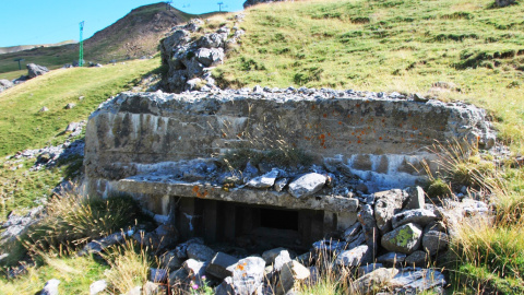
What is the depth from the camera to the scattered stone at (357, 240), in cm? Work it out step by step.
Opposite edges: (347, 248), (364, 233)
Real size across the view ≈ 25.9 cm
Size in pixels = √((364 - 347)² + (248 - 233)²) = 23 px
Focal length ≈ 370 px
Distance = focal length × real size / size in pixels = 370 × 25.9 / 23 = 416.7 cm
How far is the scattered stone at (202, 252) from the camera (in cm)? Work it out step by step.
Opposite edges: (186, 248), (214, 255)
Real size across the view ≈ 36.2 cm
Size in pixels = √((214 - 186)² + (255 - 248)²) = 29 px
Distance = focal length × real size / size in pixels = 370 × 36.2 / 29 = 461.9 cm
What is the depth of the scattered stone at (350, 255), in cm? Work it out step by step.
Opposite edges: (335, 262), (368, 250)
Real size across the view ≈ 36.1 cm
Size in pixels = √((368 - 335)² + (262 - 250)²) = 35 px
Distance = focal length × real size / size in pixels = 370 × 36.1 / 35 = 381.6 cm
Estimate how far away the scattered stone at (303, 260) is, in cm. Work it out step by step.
Opposite edges: (294, 259), (313, 259)
Real size across the view ≈ 21.8 cm
Size in pixels = 313 - 294 = 19 px
Distance = focal length × real size / size in pixels = 370 × 21.8 / 19 = 424.5 cm
